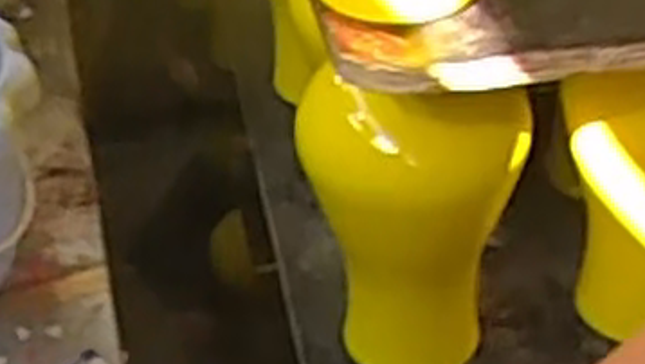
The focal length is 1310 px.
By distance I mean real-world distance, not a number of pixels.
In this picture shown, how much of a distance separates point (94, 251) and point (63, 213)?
1.61 inches

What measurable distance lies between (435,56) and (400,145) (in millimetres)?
85

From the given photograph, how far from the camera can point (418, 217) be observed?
0.593m

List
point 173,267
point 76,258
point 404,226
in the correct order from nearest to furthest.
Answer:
point 404,226 < point 76,258 < point 173,267

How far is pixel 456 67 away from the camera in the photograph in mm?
493

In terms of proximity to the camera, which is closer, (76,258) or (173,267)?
(76,258)

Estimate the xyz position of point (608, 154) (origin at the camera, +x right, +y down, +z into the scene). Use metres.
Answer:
(0.135, -0.013, 0.625)

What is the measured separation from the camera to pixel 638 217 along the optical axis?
657 millimetres

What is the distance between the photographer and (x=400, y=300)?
2.092ft

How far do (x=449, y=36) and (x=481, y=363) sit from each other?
23.5 cm

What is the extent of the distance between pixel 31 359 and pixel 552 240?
321mm

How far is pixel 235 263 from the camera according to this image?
1275mm

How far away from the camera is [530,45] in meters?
0.500

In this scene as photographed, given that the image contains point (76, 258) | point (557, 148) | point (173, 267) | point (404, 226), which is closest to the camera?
point (404, 226)

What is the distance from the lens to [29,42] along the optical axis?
83.7cm

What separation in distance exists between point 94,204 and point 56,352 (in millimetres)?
108

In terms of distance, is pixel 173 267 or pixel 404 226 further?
pixel 173 267

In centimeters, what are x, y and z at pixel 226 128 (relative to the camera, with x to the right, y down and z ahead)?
(-10.1, -5.5, 136.6)

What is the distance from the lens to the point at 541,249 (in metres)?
0.762

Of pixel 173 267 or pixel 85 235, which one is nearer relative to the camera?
pixel 85 235

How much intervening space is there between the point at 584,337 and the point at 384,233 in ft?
0.517

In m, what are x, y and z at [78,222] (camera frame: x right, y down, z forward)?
(-0.128, 0.021, 0.684)

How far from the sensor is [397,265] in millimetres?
619
